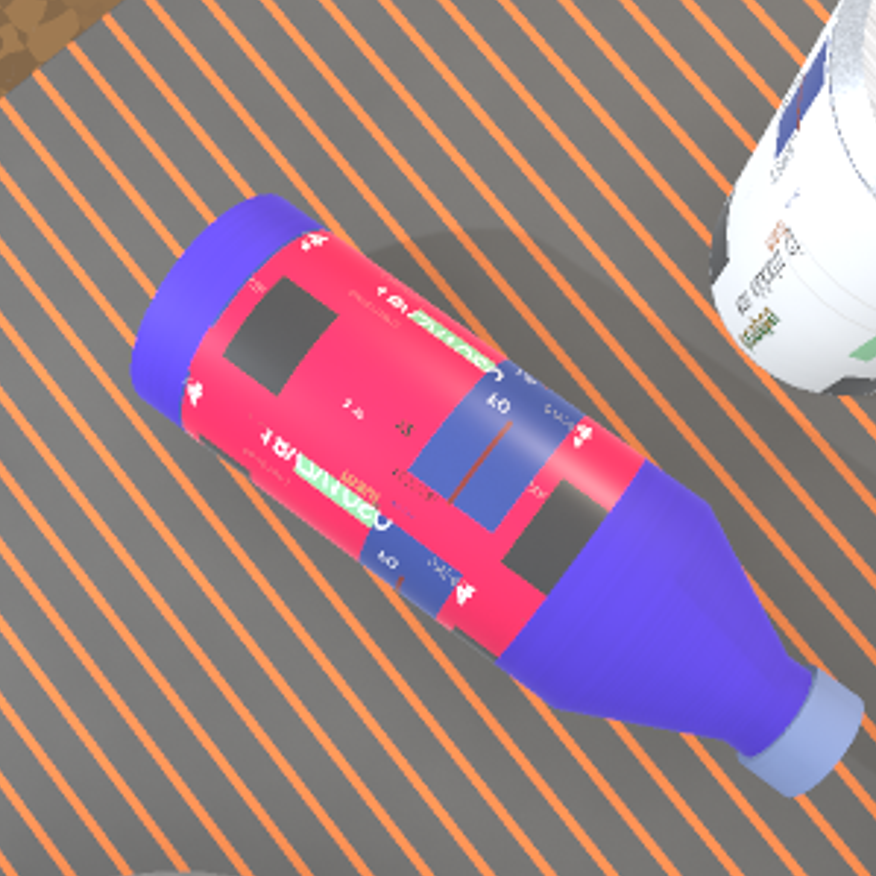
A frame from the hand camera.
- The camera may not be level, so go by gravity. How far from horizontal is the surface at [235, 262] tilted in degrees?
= 15
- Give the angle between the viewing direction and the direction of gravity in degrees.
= 10
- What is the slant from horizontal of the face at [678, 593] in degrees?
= 29
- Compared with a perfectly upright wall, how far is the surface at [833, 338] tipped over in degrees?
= 0
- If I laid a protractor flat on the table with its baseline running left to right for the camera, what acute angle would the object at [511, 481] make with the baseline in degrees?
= 37
